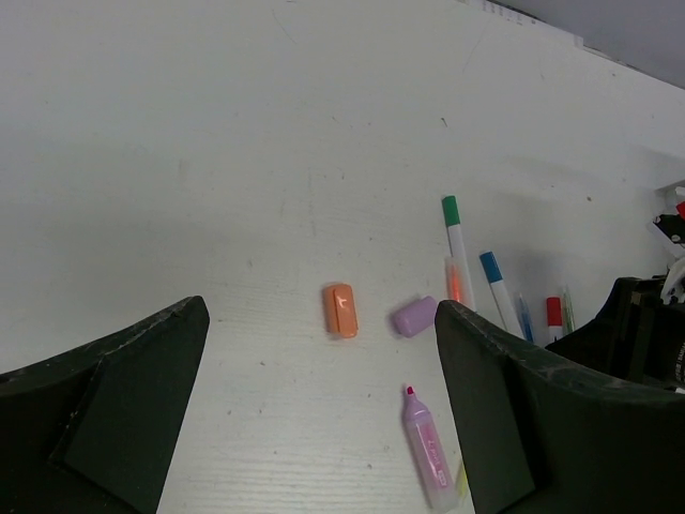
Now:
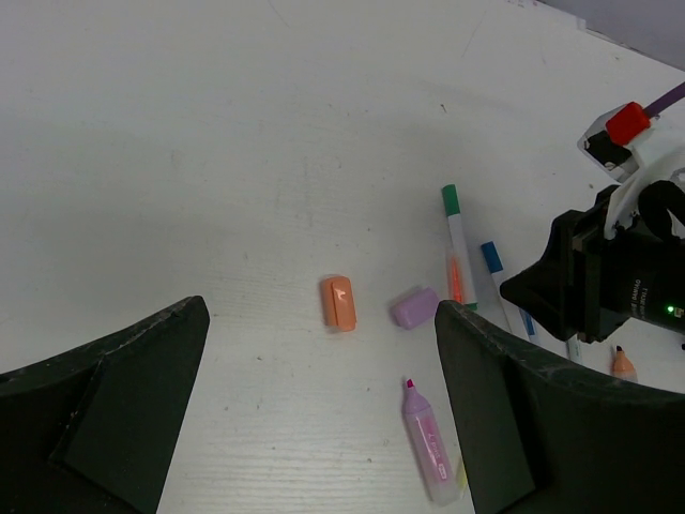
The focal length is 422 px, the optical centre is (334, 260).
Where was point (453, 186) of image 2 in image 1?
[453, 197]
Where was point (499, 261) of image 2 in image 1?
[498, 271]
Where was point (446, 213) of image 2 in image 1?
[447, 224]
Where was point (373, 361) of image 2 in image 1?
[373, 368]
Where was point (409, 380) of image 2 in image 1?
[409, 387]
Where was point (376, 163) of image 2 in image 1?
[378, 174]
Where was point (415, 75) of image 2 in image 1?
[417, 89]
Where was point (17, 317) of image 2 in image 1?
[28, 320]
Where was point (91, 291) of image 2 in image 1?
[100, 296]
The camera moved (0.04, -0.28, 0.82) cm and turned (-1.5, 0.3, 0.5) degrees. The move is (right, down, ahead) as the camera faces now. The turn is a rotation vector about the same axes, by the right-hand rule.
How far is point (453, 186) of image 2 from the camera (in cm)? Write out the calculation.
Same point in image 1: (453, 197)
Lens distortion: small
With the camera's turn undone = (453, 197) rotated by (1.5, -0.3, -0.5) degrees = (451, 185)
Shift in x = 451 - 453 = -2 px, too small to triangulate
Depth ≈ 40.9 cm
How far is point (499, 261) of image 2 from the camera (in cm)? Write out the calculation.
Same point in image 1: (498, 271)
Lens distortion: small
With the camera's turn undone = (498, 271) rotated by (1.5, -0.3, -0.5) degrees = (495, 259)
Shift in x = 495 - 499 = -4 px, too small to triangulate
Depth ≈ 41.1 cm
